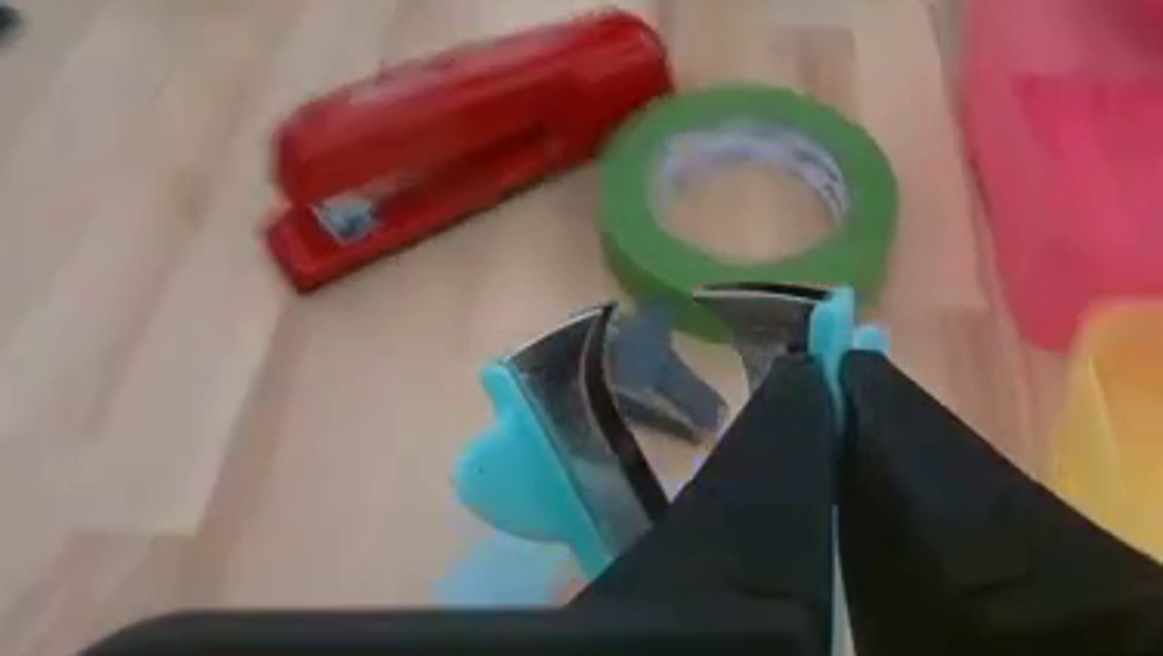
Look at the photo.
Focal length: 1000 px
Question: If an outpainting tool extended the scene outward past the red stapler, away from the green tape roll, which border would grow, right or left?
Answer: Left

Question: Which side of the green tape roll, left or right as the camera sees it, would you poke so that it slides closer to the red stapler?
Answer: Right

